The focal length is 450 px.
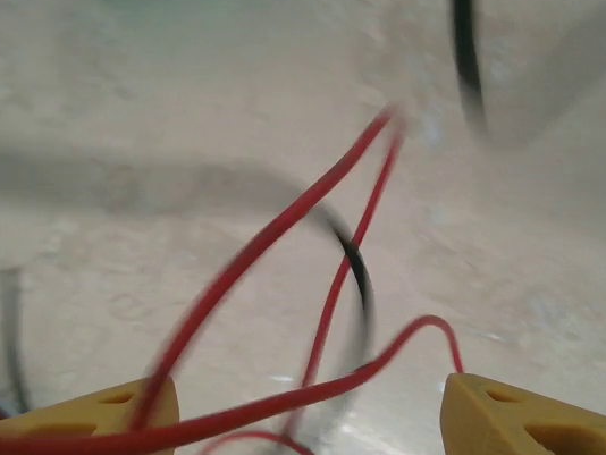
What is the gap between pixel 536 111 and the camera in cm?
21.5

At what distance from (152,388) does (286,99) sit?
0.235m

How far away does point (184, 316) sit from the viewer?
1.032 ft

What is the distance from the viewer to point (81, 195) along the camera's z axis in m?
0.388

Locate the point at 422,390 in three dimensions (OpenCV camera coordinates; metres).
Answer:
(0.062, 0.084, 0.228)

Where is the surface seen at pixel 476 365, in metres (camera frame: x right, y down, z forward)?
(0.085, 0.068, 0.216)

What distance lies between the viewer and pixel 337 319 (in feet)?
0.840

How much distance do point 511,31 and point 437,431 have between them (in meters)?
0.205

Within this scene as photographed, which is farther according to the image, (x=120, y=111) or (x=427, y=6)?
(x=120, y=111)

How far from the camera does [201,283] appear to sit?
1.016 ft

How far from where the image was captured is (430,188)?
23.7cm

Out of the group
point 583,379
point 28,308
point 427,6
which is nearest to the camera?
point 583,379

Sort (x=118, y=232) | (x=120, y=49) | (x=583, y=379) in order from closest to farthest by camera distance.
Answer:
1. (x=583, y=379)
2. (x=118, y=232)
3. (x=120, y=49)

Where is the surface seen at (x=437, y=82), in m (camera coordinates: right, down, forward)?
(0.073, -0.078, 0.241)

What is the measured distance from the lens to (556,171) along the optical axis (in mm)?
208

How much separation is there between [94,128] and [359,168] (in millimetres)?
255

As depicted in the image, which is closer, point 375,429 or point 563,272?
point 563,272

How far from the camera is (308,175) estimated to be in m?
0.276

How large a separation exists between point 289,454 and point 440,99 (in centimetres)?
22.0

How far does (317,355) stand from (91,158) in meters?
0.266

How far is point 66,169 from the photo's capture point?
1.326 ft

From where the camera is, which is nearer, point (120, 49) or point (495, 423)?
point (495, 423)

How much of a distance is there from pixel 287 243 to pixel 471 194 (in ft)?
0.365
